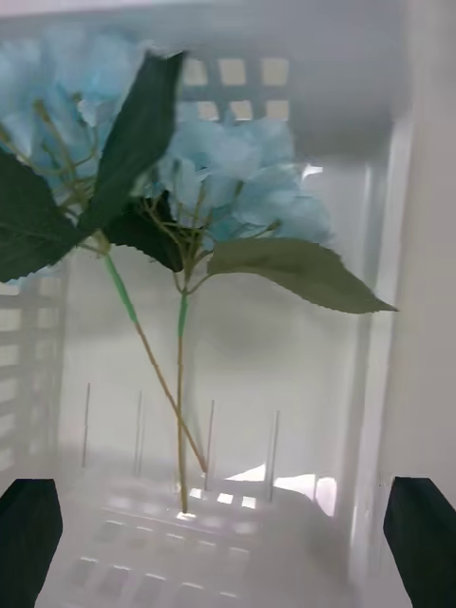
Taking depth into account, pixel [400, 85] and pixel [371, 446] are 231 millimetres apart.
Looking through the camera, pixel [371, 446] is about 256 millimetres away.
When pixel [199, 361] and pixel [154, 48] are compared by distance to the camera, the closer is pixel [154, 48].
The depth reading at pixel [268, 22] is 183 millimetres.
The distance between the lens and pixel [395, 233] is 241 millimetres.
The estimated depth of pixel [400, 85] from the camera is 217 millimetres.
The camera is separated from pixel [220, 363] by 294 millimetres.
